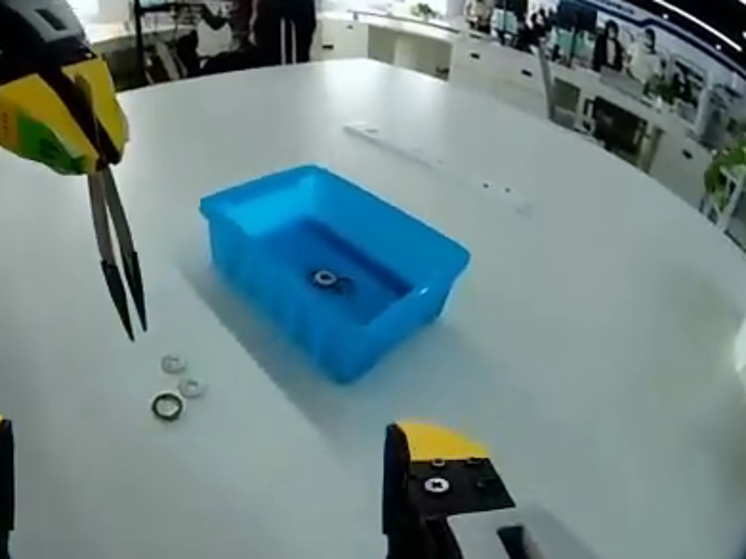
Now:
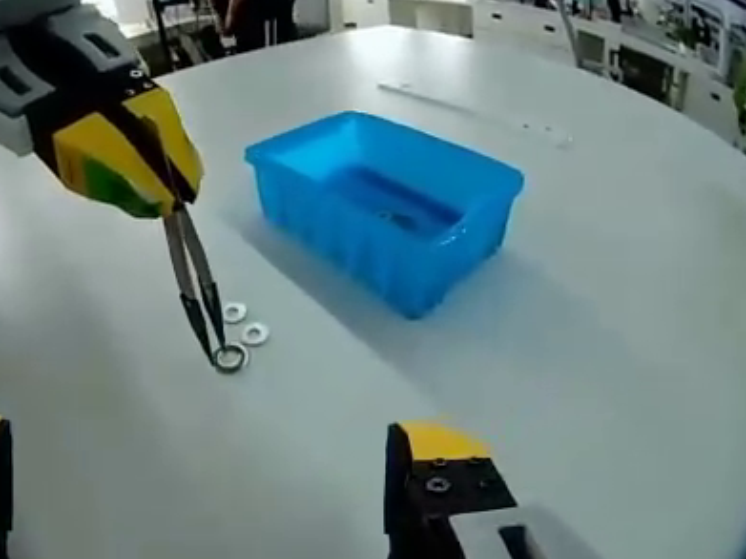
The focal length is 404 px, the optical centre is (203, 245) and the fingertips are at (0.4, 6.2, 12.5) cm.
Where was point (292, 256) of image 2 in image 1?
[236, 312]
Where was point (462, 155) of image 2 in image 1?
[412, 225]
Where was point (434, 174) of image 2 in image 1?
[382, 239]
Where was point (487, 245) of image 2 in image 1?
[424, 316]
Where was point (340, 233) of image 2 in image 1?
[282, 295]
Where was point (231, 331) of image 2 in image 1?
[171, 376]
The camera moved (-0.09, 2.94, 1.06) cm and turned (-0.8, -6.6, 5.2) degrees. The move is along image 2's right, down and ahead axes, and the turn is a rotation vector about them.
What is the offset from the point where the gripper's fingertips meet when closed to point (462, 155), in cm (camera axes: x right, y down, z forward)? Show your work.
Match in image 1: (412, 225)
Lens distortion: too large to triangulate
Depth by eye ≈ 23.3 cm
Right of the camera ≈ 18.0 cm
Down from the camera ≈ -6.2 cm
From the fingertips = (right, down, depth) - fingertips = (18.0, -6.2, 23.3) - (0.4, 6.2, 12.5) = (17.6, -12.4, 10.8) cm
If I closed now, would that point be between the fingertips? no
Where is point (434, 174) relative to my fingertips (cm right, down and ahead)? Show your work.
Match in image 1: (382, 239)
Lens distortion: too large to triangulate
Depth by eye ≈ 26.2 cm
Right of the camera ≈ 17.2 cm
Down from the camera ≈ -5.3 cm
From the fingertips = (right, down, depth) - fingertips = (17.2, -5.3, 26.2) - (0.4, 6.2, 12.5) = (16.8, -11.5, 13.7) cm
If I closed now, would that point be between the fingertips? no
